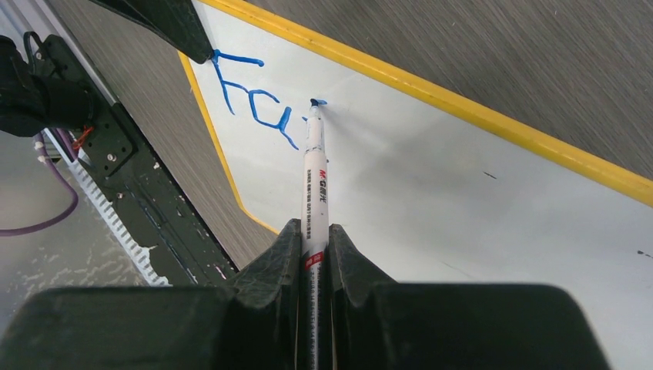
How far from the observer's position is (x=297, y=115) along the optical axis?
0.180 meters

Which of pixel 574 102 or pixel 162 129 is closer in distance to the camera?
pixel 574 102

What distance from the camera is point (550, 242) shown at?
0.152 m

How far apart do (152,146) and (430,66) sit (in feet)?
1.166

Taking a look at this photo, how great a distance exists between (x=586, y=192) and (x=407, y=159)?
0.071 m

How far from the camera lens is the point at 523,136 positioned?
11.8 cm

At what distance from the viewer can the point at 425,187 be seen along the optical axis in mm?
173

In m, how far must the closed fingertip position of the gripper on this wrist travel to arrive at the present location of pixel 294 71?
0.073

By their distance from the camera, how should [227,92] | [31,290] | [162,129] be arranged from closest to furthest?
1. [227,92]
2. [162,129]
3. [31,290]

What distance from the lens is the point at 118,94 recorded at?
44.3 centimetres

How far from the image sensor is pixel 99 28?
43.7 centimetres

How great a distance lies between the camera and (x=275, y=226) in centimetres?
36.7

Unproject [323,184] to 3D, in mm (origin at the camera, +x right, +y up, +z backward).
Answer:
(1, 2, -134)

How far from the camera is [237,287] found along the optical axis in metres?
0.077

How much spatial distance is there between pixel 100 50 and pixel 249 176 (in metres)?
0.330

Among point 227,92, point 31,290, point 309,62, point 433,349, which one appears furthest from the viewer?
point 31,290

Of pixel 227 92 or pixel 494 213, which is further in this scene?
pixel 227 92

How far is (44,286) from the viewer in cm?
51.8

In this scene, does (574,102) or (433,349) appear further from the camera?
(574,102)

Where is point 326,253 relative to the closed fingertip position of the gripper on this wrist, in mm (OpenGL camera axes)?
(5, -4, 33)

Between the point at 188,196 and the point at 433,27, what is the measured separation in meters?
0.349

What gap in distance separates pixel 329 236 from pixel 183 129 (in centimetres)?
36.2

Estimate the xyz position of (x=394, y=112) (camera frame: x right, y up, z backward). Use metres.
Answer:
(0.031, 0.033, -0.141)

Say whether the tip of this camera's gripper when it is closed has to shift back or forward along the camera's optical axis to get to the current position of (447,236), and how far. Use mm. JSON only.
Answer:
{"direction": "forward", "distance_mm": 50}

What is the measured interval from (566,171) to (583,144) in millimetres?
254

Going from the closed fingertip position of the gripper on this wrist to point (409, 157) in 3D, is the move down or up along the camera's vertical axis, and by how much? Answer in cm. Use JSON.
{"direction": "up", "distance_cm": 3.3}

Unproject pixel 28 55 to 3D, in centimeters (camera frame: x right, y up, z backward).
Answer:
(-40.5, 18.3, -45.4)
